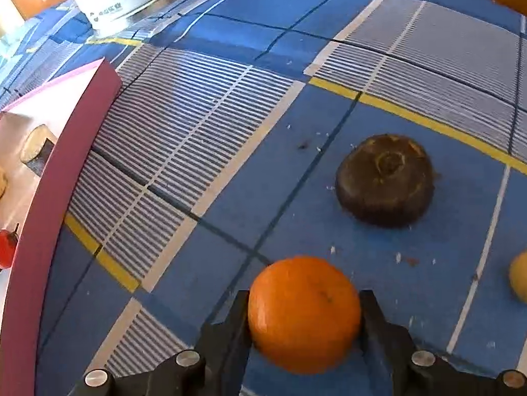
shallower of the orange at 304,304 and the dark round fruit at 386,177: the orange
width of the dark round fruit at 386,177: 4 cm
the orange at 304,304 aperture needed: 4 cm
